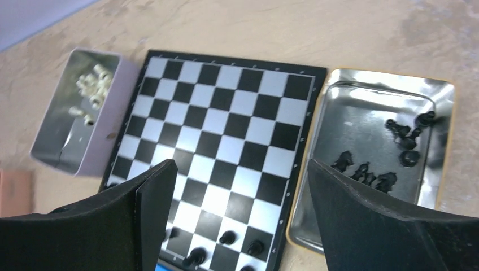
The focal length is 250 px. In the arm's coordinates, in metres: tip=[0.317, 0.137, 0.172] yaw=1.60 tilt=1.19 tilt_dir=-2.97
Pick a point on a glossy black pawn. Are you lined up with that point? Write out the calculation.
Glossy black pawn: pixel (409, 156)
Going straight down, the gripper lands at: (284, 184)
Error right in the picture ≈ 0.132 m
Error up in the picture ≈ 0.025 m
Picture right, in the arm's axes = (cos(yaw), sin(yaw)) = (cos(1.60), sin(1.60)) = (-0.029, 1.000)
Picture up, in the arm's axes = (-sin(yaw), cos(yaw)) = (-1.000, -0.029)
Move = error right * picture right + error up * picture up = 0.132 * (-0.029, 1.000) + 0.025 * (-1.000, -0.029) = (-0.029, 0.131) m
New position = tip + move = (0.317, 0.137) + (-0.029, 0.131) = (0.288, 0.268) m
Distance to move = sqrt((-0.029)^2 + 0.131^2) = 0.134 m
Lined up (within 0.02 m)? 0.134 >= 0.02, so no
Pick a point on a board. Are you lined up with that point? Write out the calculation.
Board: pixel (218, 117)
Going straight down, the gripper lands at: (284, 184)
Error right in the picture ≈ -0.081 m
Error up in the picture ≈ 0.089 m
Picture right, in the arm's axes = (cos(yaw), sin(yaw)) = (cos(1.60), sin(1.60)) = (-0.029, 1.000)
Picture up, in the arm's axes = (-sin(yaw), cos(yaw)) = (-1.000, -0.029)
Move = error right * picture right + error up * picture up = -0.081 * (-0.029, 1.000) + 0.089 * (-1.000, -0.029) = (-0.087, -0.084) m
New position = tip + move = (0.317, 0.137) + (-0.087, -0.084) = (0.230, 0.053) m
Distance to move = sqrt((-0.087)^2 + (-0.084)^2) = 0.121 m
Lined up (within 0.02 m)? 0.121 >= 0.02, so no
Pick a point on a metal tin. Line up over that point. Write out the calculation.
Metal tin: pixel (366, 97)
Going straight down, the gripper lands at: (284, 184)
Error right in the picture ≈ 0.100 m
Error up in the picture ≈ 0.098 m
Picture right, in the arm's axes = (cos(yaw), sin(yaw)) = (cos(1.60), sin(1.60)) = (-0.029, 1.000)
Picture up, in the arm's axes = (-sin(yaw), cos(yaw)) = (-1.000, -0.029)
Move = error right * picture right + error up * picture up = 0.100 * (-0.029, 1.000) + 0.098 * (-1.000, -0.029) = (-0.101, 0.097) m
New position = tip + move = (0.317, 0.137) + (-0.101, 0.097) = (0.216, 0.234) m
Distance to move = sqrt((-0.101)^2 + 0.097^2) = 0.140 m
Already lined up (within 0.02 m)? 0.140 >= 0.02, so no
